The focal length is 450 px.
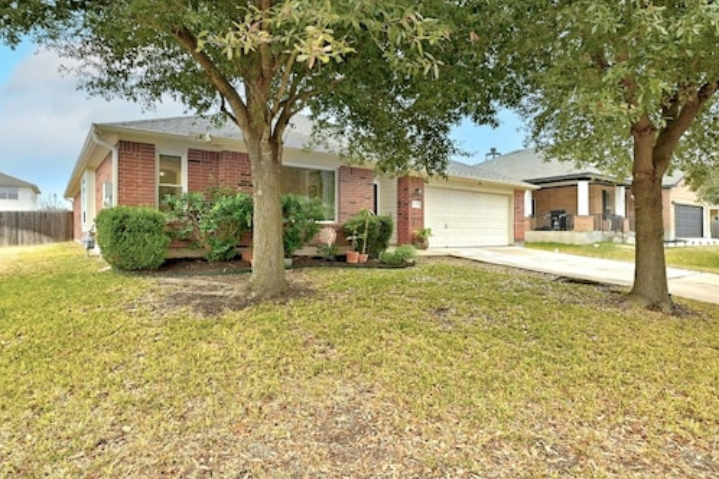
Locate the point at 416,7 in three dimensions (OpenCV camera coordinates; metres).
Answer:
(0.42, -1.66, 3.19)

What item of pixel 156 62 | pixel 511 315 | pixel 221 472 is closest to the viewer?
pixel 221 472

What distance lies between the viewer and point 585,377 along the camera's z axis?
11.8ft

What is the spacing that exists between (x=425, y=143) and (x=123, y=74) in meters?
4.45

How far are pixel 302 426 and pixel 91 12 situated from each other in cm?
471

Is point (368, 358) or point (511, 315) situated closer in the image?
point (368, 358)

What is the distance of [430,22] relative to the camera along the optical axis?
281 cm

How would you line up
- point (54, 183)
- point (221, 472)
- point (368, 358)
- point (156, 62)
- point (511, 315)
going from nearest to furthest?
point (221, 472) < point (368, 358) < point (511, 315) < point (156, 62) < point (54, 183)

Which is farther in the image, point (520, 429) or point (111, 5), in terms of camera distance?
point (111, 5)

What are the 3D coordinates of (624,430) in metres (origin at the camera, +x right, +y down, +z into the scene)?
(1.77, 1.28, 2.84)

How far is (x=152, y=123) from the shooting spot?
421 inches

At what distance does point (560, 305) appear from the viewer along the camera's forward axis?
19.7ft

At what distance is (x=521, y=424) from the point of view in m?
2.91

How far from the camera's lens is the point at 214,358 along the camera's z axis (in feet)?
13.0

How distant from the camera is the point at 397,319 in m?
5.09

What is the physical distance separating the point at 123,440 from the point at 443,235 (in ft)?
42.7

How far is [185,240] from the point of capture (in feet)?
29.7

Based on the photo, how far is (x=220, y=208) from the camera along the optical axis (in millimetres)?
8324

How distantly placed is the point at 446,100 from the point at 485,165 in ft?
67.9

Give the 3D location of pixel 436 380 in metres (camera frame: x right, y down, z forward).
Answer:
(0.63, 1.12, 3.53)

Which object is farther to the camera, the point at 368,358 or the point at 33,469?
the point at 368,358

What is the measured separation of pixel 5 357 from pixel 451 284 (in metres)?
5.51

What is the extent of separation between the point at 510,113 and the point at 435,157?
4.67ft
